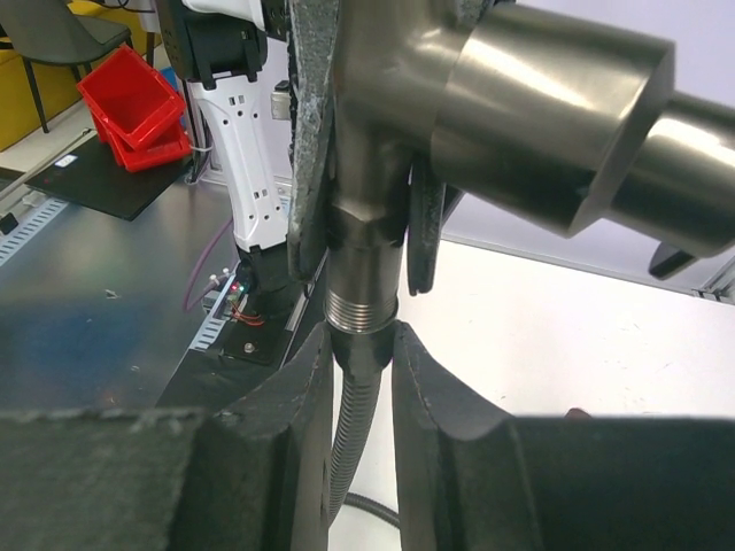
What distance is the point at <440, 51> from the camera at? Depth: 2.5 inches.
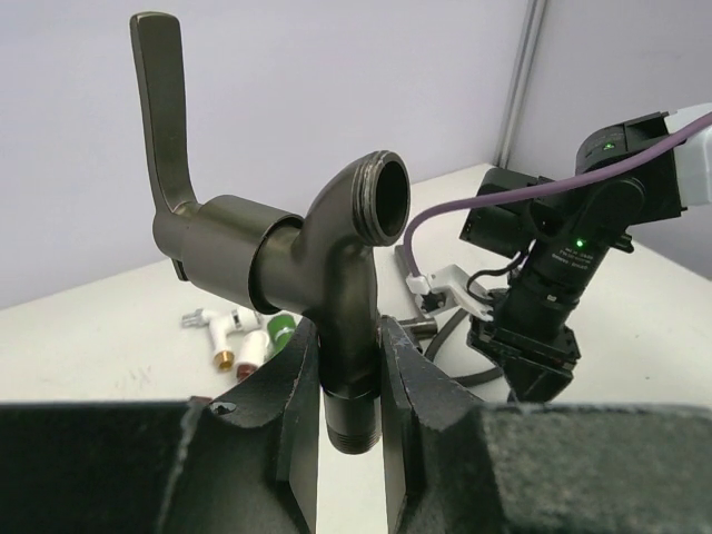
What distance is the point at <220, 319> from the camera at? Depth: 23.2 inches.
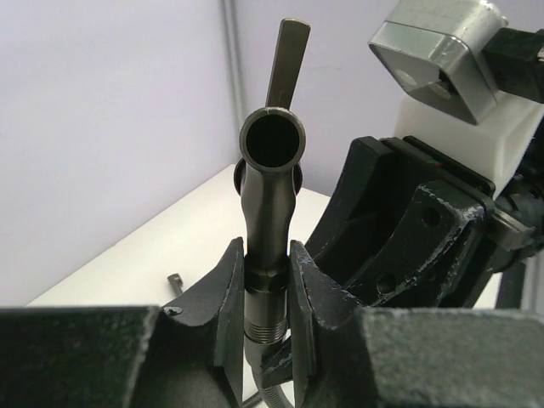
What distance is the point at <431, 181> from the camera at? Depth: 5.5 inches.
